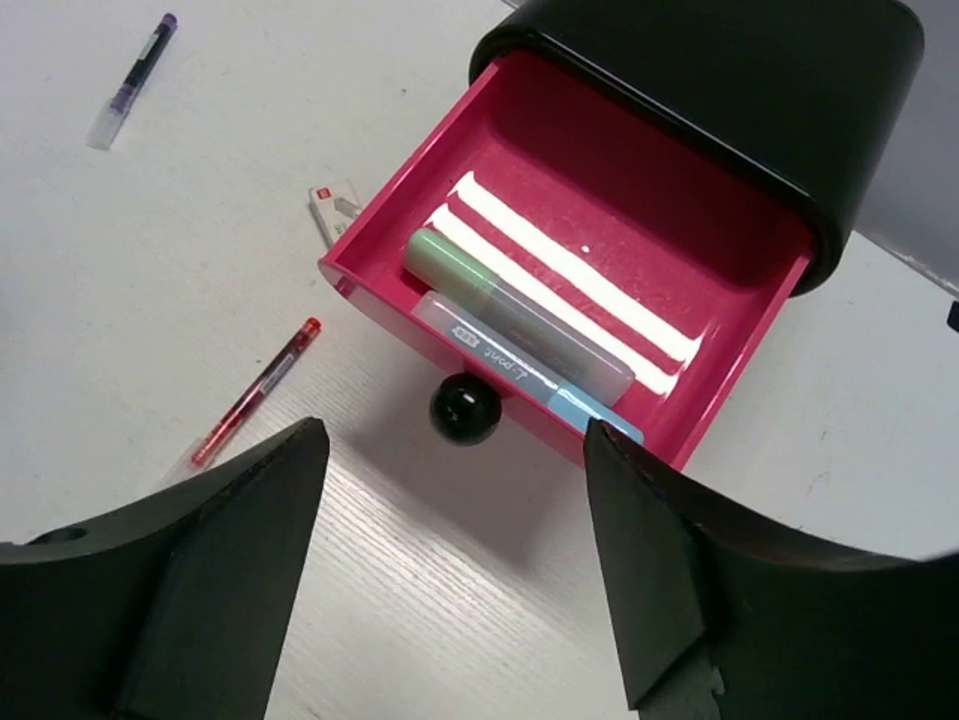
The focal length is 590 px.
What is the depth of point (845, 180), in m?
0.258
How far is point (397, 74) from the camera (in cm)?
49.3
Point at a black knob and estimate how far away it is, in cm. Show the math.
Location: (465, 405)
Edge pixels: (436, 391), (493, 429)
Span in pixels = √((493 - 436)² + (429 - 391)²) = 69 px
True span ≈ 2.8 cm
Distance = focal length · true span / span in pixels = 590 · 2.8 / 69 = 23.9 cm
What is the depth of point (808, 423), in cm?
41.7
